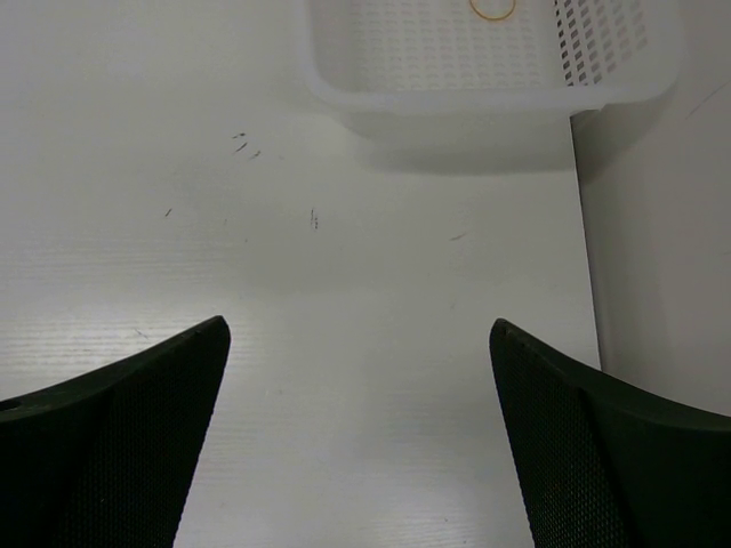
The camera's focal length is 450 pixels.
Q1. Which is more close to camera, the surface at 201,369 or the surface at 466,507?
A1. the surface at 201,369

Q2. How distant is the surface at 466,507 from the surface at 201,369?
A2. 283 mm

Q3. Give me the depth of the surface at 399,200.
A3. 379 mm

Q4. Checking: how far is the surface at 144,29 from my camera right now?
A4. 391 mm

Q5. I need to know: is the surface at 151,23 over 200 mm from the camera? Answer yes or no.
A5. yes

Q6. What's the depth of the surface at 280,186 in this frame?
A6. 373 mm

